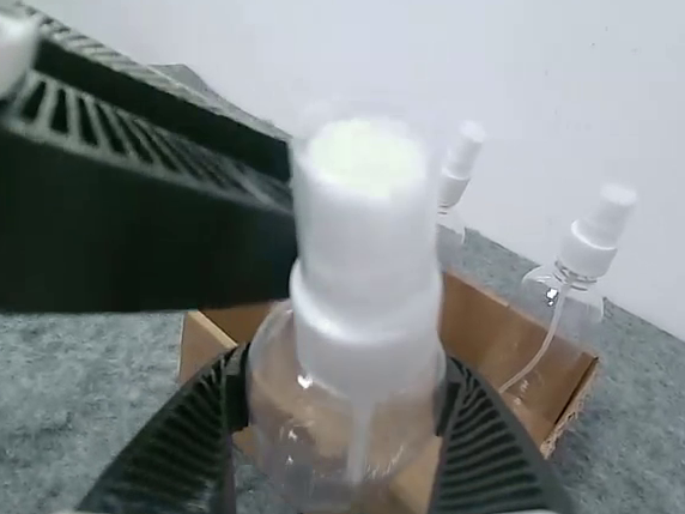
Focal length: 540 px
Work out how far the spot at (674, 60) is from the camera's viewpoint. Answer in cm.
37.6 centimetres.
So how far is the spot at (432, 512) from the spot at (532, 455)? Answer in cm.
2.0 centimetres.
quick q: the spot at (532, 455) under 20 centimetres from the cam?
Yes.
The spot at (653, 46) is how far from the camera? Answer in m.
0.382 metres.
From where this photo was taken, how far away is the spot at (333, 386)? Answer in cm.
10.4 centimetres.
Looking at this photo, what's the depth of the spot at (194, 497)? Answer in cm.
8.6 centimetres.
